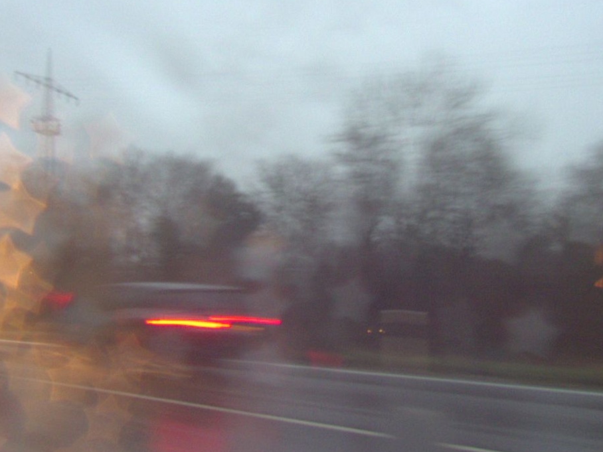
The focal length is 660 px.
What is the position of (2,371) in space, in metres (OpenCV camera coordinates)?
(-5.23, 2.49, 11.51)

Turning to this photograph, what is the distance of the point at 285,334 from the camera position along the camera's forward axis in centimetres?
994

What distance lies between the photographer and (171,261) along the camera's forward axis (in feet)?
105

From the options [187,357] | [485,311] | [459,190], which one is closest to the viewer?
[187,357]

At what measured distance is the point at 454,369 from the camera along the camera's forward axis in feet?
35.9

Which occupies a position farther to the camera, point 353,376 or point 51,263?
point 51,263

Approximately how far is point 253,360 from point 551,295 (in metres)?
9.81

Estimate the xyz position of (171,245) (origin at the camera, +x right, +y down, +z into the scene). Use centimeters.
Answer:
(-622, 92, 3186)

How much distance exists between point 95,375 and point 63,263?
67.8 feet

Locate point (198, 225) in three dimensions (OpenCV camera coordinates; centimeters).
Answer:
(-480, 0, 3109)

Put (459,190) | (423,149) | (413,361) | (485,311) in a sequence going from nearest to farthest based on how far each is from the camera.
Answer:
(413,361) < (485,311) < (423,149) < (459,190)

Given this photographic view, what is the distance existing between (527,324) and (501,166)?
23.2ft

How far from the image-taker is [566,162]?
87.9 feet

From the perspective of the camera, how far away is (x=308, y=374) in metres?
10.3

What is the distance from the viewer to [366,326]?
19357 mm

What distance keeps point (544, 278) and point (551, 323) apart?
122 cm

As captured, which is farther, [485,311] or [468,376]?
[485,311]

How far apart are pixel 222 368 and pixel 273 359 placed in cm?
77

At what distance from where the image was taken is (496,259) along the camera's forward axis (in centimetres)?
2013

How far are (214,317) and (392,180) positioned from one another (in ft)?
61.2

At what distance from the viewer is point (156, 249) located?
32260 millimetres

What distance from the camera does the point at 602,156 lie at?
32040mm

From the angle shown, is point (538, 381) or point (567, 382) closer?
point (567, 382)
